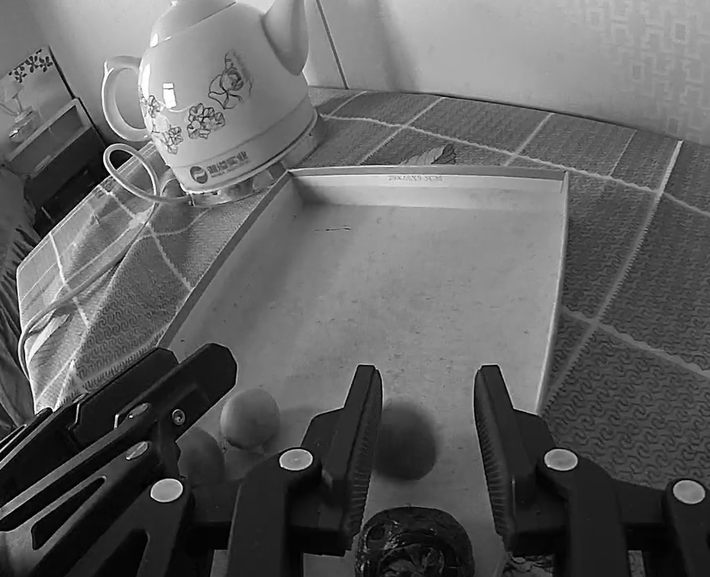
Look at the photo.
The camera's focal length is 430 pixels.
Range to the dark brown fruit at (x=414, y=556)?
Around 11.9 cm.
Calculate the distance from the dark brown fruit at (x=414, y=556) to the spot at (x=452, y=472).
approx 4.5 cm
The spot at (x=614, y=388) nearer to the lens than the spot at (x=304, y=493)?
no
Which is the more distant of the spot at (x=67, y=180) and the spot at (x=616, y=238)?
Looks like the spot at (x=67, y=180).
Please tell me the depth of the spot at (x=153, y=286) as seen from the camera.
I'd say 29.9 cm.
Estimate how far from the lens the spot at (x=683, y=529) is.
The depth is 4.9 cm.
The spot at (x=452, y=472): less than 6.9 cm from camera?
no
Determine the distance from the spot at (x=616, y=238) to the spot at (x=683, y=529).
Roughly 18.7 cm in a straight line.
